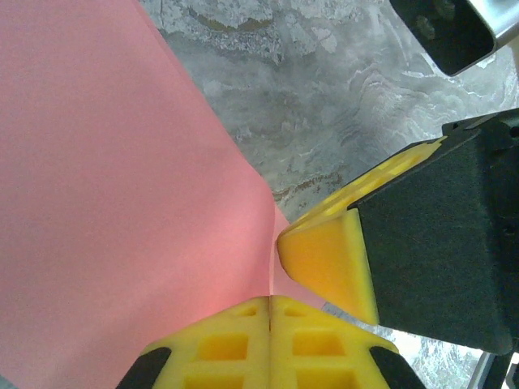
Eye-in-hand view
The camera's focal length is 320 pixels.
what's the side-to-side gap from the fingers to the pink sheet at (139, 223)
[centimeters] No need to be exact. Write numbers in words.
left by four centimetres
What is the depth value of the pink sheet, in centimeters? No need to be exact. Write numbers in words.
eleven centimetres
